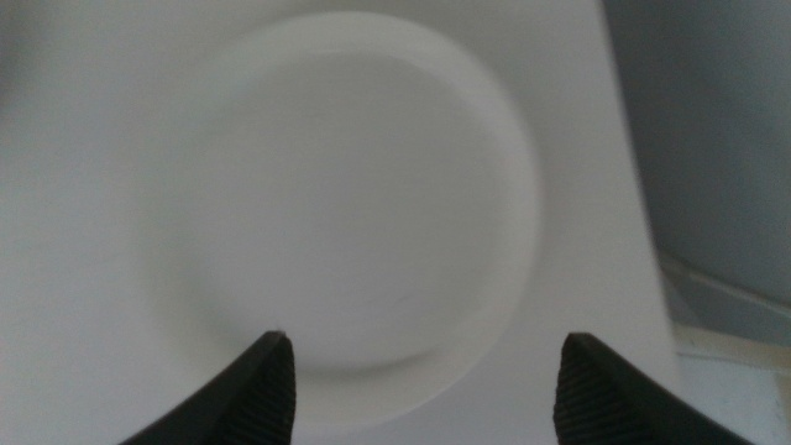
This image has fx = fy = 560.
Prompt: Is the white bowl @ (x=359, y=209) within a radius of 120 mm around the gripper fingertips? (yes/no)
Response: No

